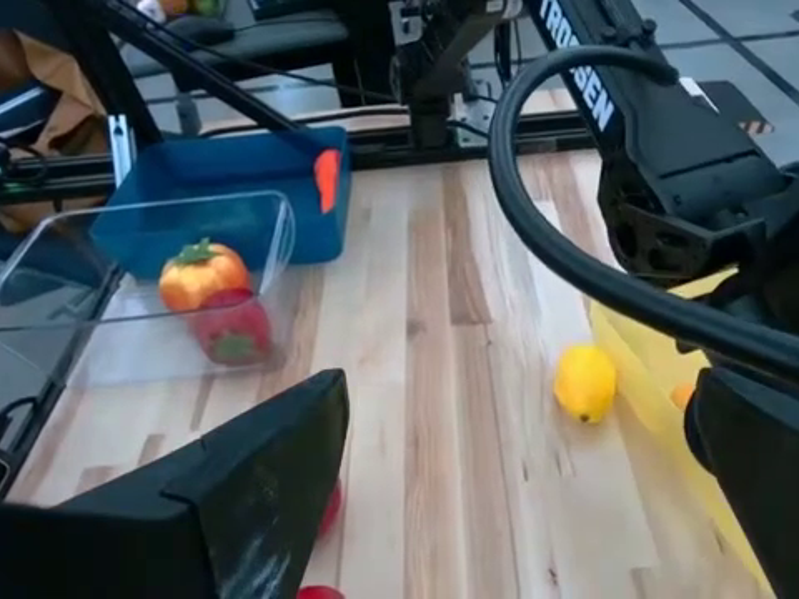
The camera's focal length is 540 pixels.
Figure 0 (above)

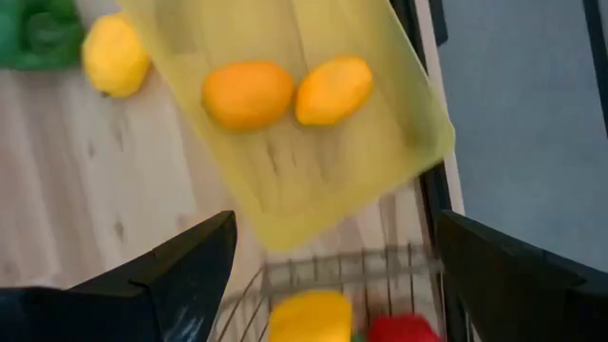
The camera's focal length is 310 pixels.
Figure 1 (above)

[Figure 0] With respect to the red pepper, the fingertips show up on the right side of the frame.
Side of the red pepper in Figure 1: right.
